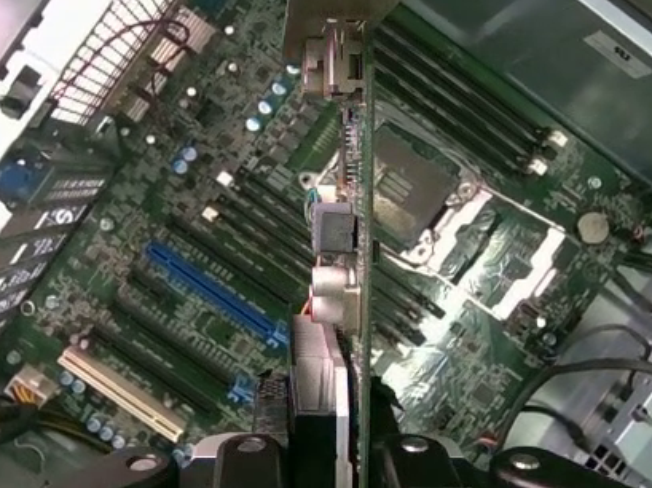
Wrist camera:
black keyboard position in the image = no black keyboard visible
pixel of the motherboard = column 182, row 216
